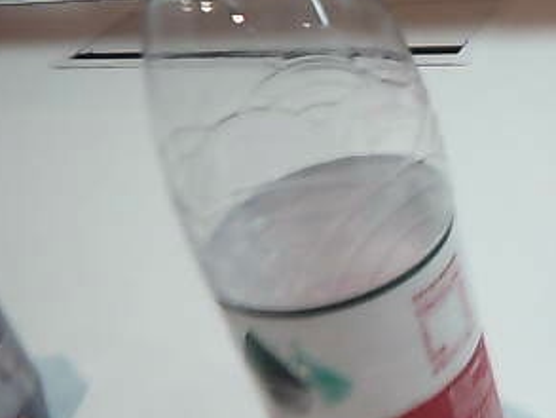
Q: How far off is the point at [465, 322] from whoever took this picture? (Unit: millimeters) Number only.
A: 204
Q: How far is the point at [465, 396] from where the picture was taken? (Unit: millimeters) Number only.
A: 211
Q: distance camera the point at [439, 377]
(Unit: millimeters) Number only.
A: 201
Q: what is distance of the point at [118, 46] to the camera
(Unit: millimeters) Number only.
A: 799
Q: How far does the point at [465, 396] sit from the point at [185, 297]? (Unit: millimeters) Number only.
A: 245
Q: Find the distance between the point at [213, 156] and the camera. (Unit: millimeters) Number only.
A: 178
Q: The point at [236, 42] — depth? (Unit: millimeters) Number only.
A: 167
